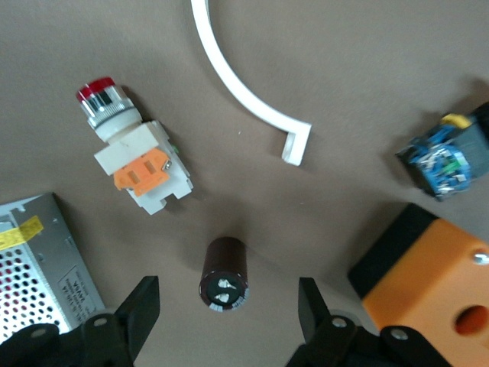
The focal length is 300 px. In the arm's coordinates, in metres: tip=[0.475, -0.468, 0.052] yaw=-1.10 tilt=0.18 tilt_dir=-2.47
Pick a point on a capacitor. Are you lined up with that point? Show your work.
Capacitor: pixel (223, 274)
Going straight down, the gripper lands at: (228, 287)
Gap right in the picture ≈ -0.002 m
Gap up in the picture ≈ 0.009 m
Picture right, in the arm's axes = (cos(yaw), sin(yaw)) = (cos(-1.10), sin(-1.10)) = (0.454, -0.891)
Picture up, in the arm's axes = (-sin(yaw), cos(yaw)) = (0.891, 0.454)
Move = gap right × picture right + gap up × picture up = -0.002 × (0.454, -0.891) + 0.009 × (0.891, 0.454) = (0.007, 0.006) m
New position = tip + move = (0.475, -0.468) + (0.007, 0.006) = (0.482, -0.462) m
Distance to move = √(0.007² + 0.006²) = 0.009 m
Lined up (within 0.02 m)? 0.009 < 0.02, so yes
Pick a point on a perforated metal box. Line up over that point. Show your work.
Perforated metal box: pixel (42, 261)
Going straight down, the gripper lands at: (228, 287)
Gap right in the picture ≈ -0.114 m
Gap up in the picture ≈ 0.014 m
Picture right, in the arm's axes = (cos(yaw), sin(yaw)) = (cos(-1.10), sin(-1.10)) = (0.454, -0.891)
Picture up, in the arm's axes = (-sin(yaw), cos(yaw)) = (0.891, 0.454)
Move = gap right × picture right + gap up × picture up = -0.114 × (0.454, -0.891) + 0.014 × (0.891, 0.454) = (-0.039, 0.108) m
New position = tip + move = (0.475, -0.468) + (-0.039, 0.108) = (0.436, -0.360) m
Distance to move = √((-0.039)² + 0.108²) = 0.115 m
Already lined up (within 0.02 m)? 0.115 ≥ 0.02, so no
